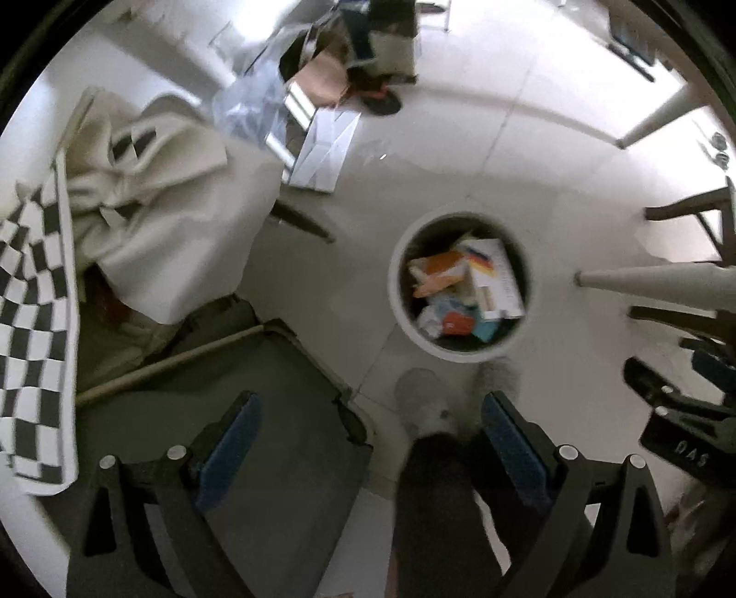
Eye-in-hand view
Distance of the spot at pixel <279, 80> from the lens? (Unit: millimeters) Around 492 mm.
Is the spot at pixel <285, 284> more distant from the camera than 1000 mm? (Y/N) N
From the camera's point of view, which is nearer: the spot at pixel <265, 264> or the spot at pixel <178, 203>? That would be the spot at pixel <178, 203>.
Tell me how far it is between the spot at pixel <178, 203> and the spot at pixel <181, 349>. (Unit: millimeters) Straight line: 276 mm.
